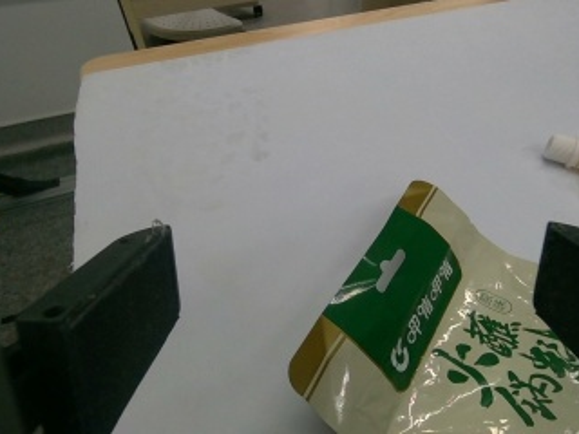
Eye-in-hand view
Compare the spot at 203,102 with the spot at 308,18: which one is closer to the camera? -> spot at 203,102
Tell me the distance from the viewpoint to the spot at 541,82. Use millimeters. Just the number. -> 329
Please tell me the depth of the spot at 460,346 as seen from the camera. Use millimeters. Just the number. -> 170
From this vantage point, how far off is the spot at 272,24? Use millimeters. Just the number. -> 1976
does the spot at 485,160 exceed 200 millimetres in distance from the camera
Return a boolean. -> true
